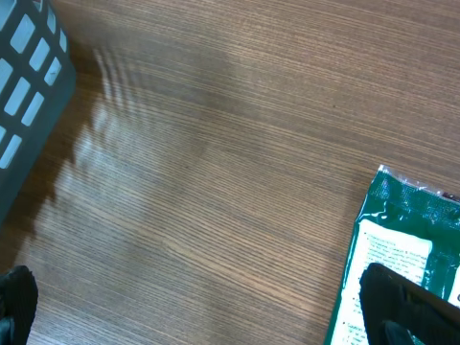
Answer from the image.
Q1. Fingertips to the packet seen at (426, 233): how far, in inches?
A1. 9in.

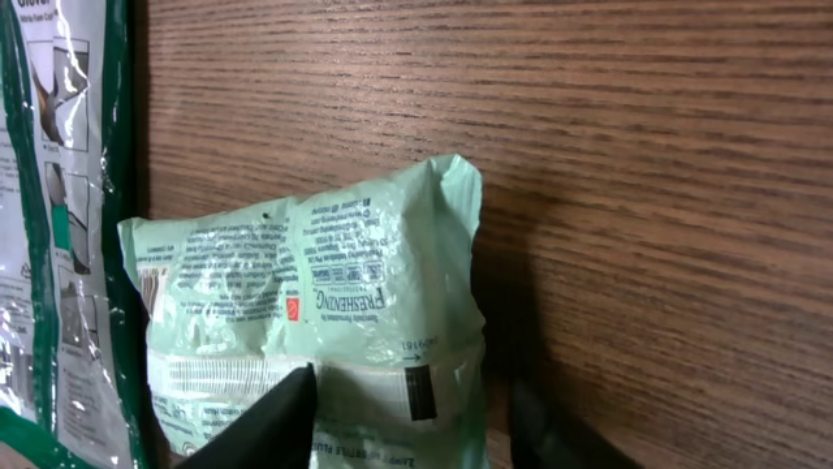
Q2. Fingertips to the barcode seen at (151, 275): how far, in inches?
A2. 3in.

